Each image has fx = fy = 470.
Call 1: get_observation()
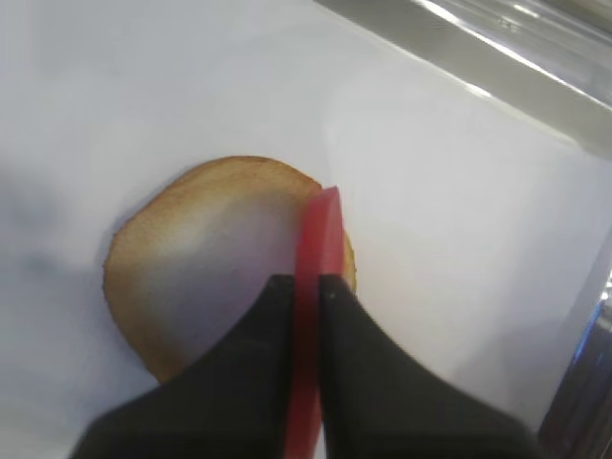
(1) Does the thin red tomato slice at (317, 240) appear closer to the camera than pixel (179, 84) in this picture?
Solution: Yes.
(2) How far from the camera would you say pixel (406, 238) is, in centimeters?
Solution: Pixel (406, 238) sits about 20.3 centimetres away.
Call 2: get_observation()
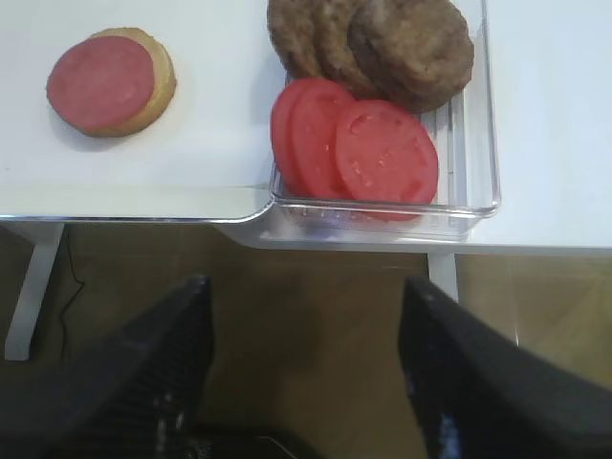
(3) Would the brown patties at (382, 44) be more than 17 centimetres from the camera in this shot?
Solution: Yes.
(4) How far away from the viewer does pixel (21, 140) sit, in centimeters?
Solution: Approximately 36.1 centimetres.
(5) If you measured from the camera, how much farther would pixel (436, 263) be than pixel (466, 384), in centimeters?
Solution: Something like 101.1 centimetres.
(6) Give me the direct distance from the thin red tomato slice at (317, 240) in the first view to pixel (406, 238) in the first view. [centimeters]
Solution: About 8.8 centimetres.
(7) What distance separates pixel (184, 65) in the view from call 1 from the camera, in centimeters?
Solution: That's 18.8 centimetres.
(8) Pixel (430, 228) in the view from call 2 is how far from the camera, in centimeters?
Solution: About 31.0 centimetres from the camera.
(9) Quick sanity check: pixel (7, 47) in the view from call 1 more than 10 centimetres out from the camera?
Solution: Yes.
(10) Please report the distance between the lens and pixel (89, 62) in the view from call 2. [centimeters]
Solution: I'd say 35.7 centimetres.
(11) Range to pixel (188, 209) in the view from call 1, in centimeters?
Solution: I'd estimate 17.5 centimetres.
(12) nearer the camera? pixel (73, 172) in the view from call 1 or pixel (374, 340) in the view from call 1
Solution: It's pixel (374, 340) in the view from call 1.
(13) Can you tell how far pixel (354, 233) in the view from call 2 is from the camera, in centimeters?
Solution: It's about 30.8 centimetres away.
